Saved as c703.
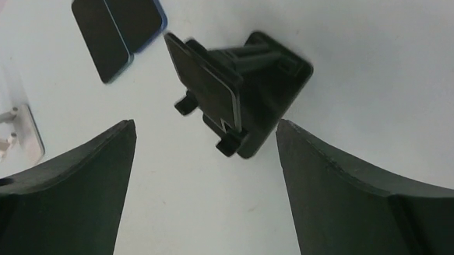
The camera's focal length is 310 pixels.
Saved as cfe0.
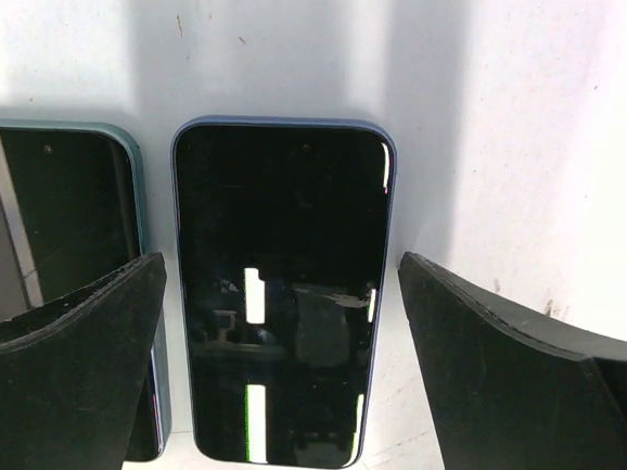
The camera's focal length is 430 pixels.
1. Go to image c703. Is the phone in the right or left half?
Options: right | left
left
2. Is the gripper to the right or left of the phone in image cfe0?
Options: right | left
right
